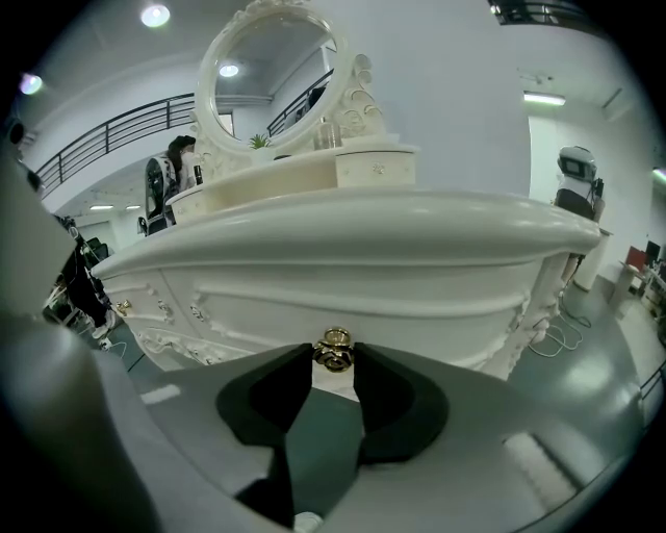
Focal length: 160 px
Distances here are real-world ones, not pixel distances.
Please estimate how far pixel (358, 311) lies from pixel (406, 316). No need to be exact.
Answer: Measured point to point, pixel (358, 311) and pixel (406, 316) are 3 cm apart.
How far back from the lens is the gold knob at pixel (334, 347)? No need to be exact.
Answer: Measured from the camera, the gold knob at pixel (334, 347) is 10 cm away.
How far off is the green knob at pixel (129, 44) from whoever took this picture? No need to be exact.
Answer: I can't find the green knob in this picture.
